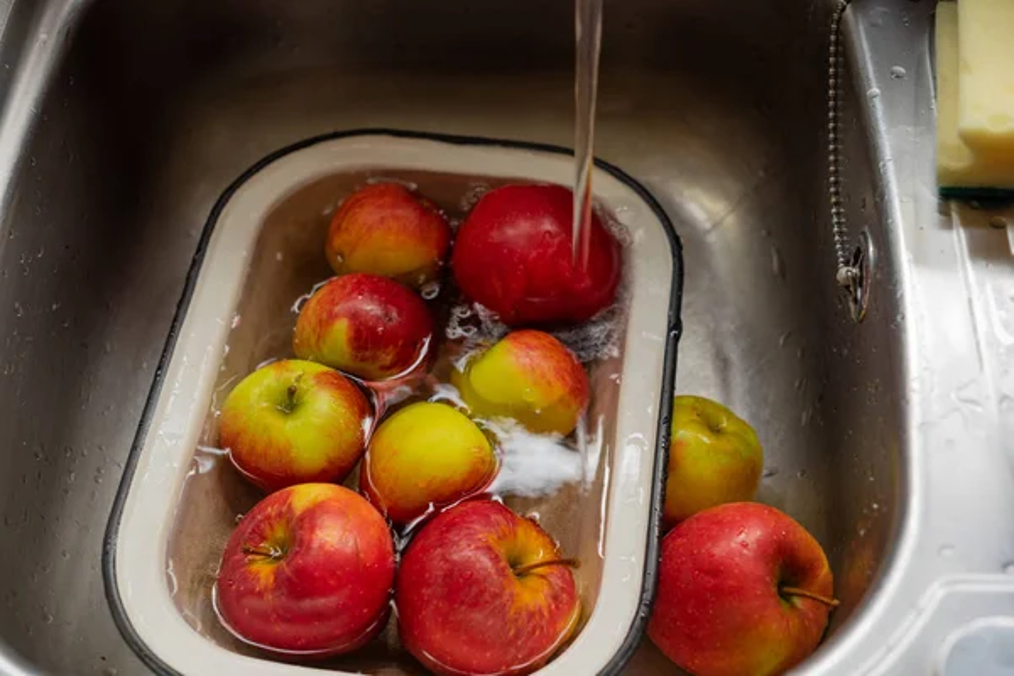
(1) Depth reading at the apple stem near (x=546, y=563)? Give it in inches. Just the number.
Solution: 24.1
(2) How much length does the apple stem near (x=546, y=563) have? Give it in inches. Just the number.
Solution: 1.0
